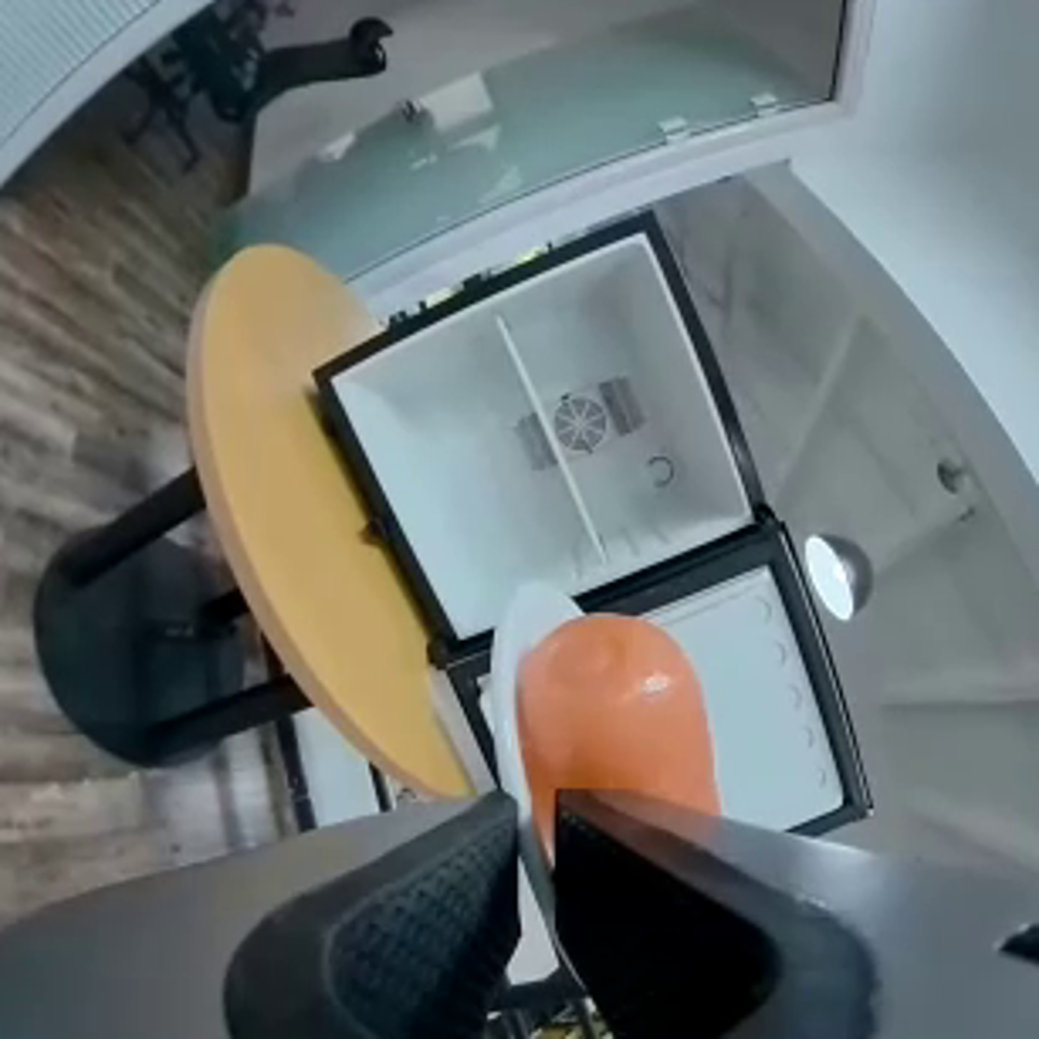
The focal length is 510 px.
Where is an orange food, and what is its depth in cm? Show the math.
Location: (610, 705)
Edge pixels: (521, 752), (702, 697)
Size in pixels = √((702 - 521)² + (752 - 697)²) = 189 px
Actual size ≈ 4.5 cm
Depth = focal length · actual size / size in pixels = 510 · 4.5 / 189 = 12.1 cm
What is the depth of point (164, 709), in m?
0.94
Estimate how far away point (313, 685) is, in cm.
43.4
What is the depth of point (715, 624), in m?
0.59
